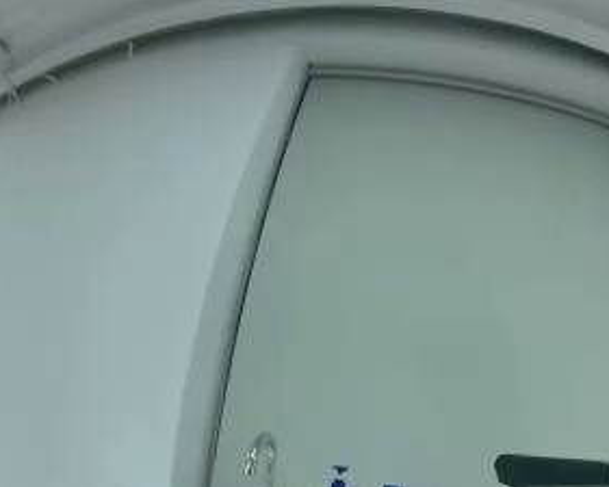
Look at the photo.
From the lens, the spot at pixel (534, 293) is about 0.843 meters away.
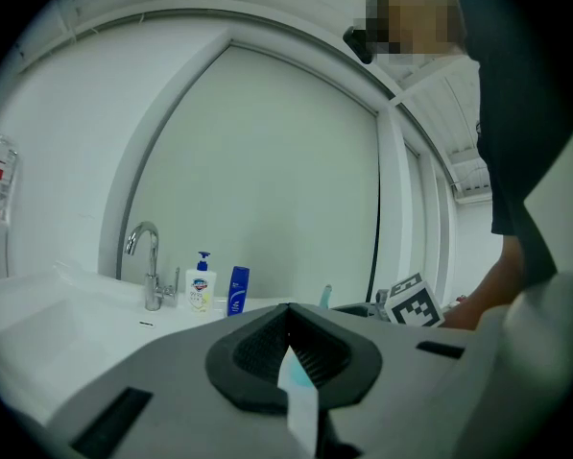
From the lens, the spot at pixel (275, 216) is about 0.693 meters away.
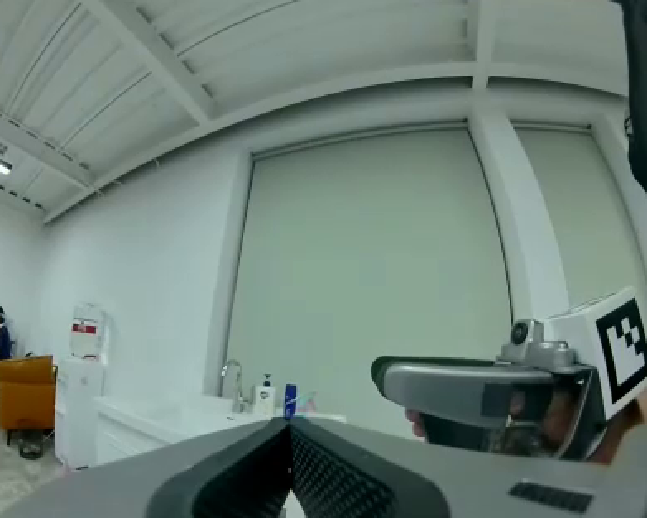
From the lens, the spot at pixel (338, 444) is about 0.078 meters away.
